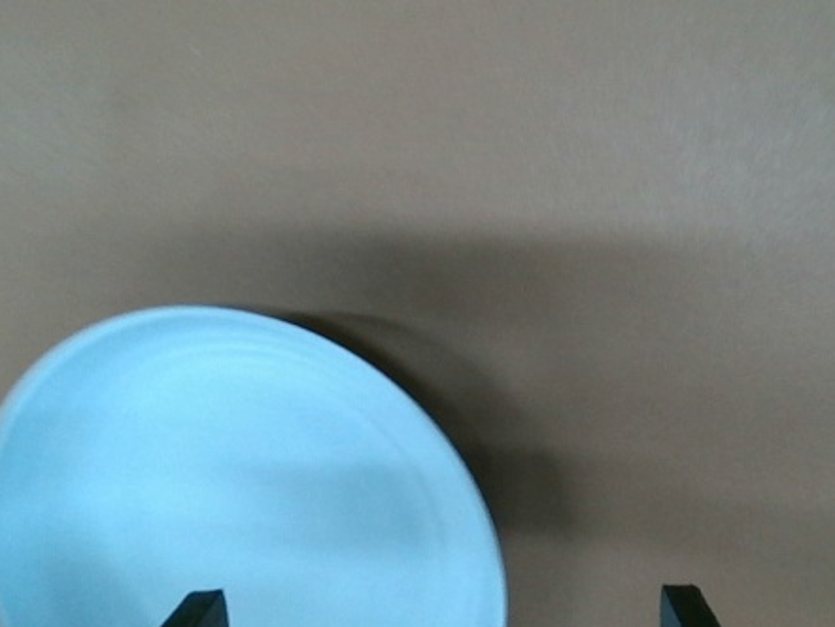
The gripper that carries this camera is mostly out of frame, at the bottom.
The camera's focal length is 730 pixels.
What distance is the blue plate @ 180,450 from the camera at?
10.9 inches

What planar nudge makes the fingers point straight at the blue plate @ 180,450?
left by 4.2 inches and up by 0.1 inches

